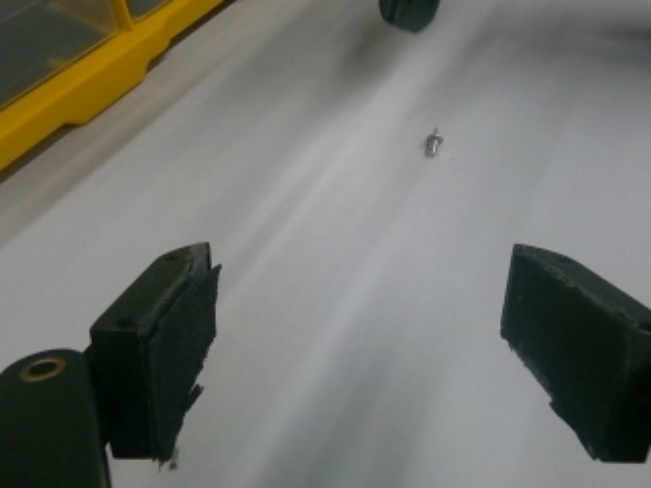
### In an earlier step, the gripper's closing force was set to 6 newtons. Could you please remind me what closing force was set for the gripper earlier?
The closing force was set to 6 newtons.

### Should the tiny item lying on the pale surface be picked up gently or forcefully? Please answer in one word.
Gently

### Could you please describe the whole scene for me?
Two worn black gripper fingers reach in from the lower left and lower right over a pale, mostly empty surface. A tiny metallic item lies on the surface beyond them, with part of a dark object at the top edge. A yellow-framed item with see-through panels sits in the upper left corner.

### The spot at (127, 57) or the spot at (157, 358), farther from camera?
Between the spot at (157, 358) and the spot at (127, 57), the one that lies farther from the camera is the spot at (127, 57).

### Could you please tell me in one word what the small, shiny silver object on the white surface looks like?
Screw

